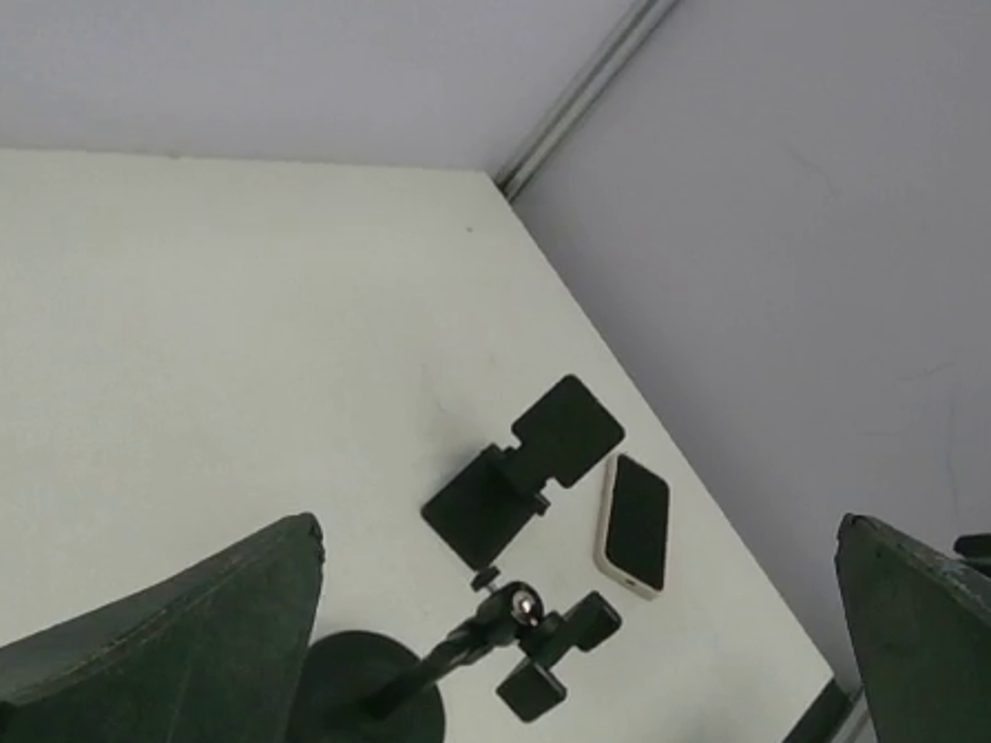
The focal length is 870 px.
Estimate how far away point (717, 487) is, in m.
1.010
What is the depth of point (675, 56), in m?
0.937
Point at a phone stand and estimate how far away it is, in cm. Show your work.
Position in the image: (565, 434)
Edges: (449, 542), (599, 401)
Apparent span = √((599 - 449)² + (542 - 401)²) = 206 px
Real span ≈ 16.0 cm
Depth = focal length × real span / apparent span = 870 × 16.0 / 206 = 67.6 cm
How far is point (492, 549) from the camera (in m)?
0.694
